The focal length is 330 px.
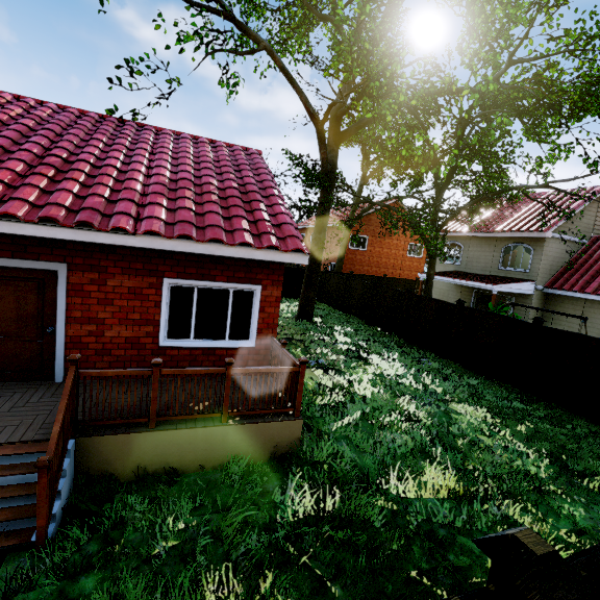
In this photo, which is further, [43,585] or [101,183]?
[101,183]

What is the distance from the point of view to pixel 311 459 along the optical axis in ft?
20.1

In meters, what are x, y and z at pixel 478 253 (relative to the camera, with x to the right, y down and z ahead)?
(12.10, -3.17, 22.57)

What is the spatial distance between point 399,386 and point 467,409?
1813 millimetres

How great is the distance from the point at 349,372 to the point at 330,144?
1193 centimetres

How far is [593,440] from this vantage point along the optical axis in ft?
26.5

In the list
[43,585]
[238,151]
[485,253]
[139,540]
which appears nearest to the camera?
[43,585]

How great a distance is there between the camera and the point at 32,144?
22.6ft

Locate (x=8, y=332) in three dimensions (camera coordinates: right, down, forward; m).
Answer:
(-5.21, 0.58, 5.95)

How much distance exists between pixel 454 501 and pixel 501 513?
0.68 m

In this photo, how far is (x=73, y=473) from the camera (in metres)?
4.83

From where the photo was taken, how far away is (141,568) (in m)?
3.83

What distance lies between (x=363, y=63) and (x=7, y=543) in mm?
13754

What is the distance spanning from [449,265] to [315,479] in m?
22.8

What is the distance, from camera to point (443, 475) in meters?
6.17

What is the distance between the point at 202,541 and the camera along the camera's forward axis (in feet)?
13.9

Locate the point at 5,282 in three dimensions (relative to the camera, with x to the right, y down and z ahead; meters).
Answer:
(-5.14, -0.31, 5.80)

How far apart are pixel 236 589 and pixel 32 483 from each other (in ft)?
9.48

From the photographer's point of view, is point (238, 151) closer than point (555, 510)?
No

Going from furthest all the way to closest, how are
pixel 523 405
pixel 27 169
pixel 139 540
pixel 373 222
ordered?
1. pixel 373 222
2. pixel 523 405
3. pixel 27 169
4. pixel 139 540

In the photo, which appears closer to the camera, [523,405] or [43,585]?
[43,585]

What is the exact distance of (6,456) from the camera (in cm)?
433

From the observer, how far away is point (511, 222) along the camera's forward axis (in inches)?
826
